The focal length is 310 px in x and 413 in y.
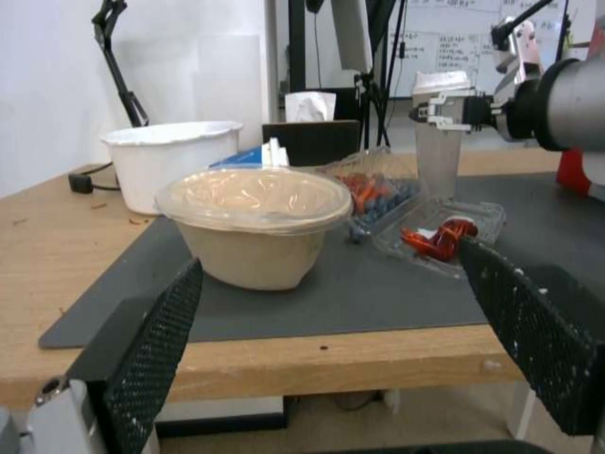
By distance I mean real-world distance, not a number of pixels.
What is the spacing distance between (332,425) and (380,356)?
3.335 feet

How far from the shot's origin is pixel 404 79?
8.263ft

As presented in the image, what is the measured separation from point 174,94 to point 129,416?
836mm

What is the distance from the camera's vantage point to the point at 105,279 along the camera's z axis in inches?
13.09

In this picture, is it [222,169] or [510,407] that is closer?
[222,169]

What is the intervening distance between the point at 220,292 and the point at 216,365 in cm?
8.5

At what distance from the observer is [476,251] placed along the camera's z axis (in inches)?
4.24

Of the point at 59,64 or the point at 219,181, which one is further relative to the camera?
the point at 59,64

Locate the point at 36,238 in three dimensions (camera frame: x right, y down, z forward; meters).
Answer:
(-0.380, 0.008, 0.433)

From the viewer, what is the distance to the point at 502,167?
690 mm

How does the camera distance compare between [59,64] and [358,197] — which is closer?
[358,197]

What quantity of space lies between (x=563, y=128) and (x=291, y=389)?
325mm

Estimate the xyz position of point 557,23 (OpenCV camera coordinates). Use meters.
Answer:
(2.125, -1.294, 2.535)

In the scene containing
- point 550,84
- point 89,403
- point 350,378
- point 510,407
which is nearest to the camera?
point 89,403

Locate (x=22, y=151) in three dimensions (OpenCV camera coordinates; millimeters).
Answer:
(-749, -160, 812)

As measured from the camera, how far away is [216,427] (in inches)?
43.59

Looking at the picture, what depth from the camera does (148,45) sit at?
0.764 meters

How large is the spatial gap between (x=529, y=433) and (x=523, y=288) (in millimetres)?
1348

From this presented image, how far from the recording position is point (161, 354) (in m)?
0.087

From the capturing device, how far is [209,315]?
0.272 meters

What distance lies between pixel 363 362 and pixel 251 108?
2.140ft

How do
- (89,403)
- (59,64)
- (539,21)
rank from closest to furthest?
1. (89,403)
2. (59,64)
3. (539,21)

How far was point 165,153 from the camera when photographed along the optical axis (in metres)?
0.441
